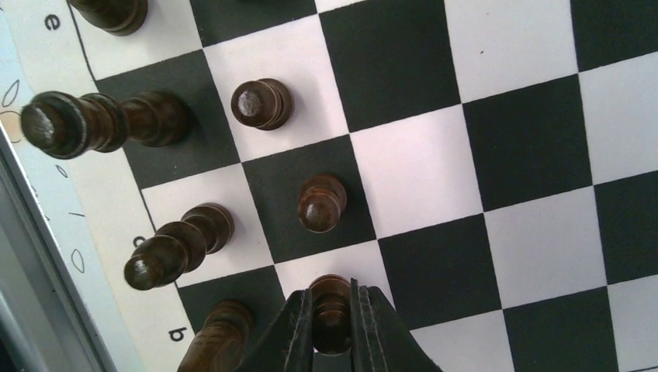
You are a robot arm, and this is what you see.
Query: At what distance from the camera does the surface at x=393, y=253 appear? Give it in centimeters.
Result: Roughly 11.6 centimetres.
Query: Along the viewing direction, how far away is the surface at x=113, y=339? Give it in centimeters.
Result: Estimated at 12.5 centimetres.
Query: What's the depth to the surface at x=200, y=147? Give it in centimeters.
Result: The surface at x=200, y=147 sits about 11.1 centimetres away.
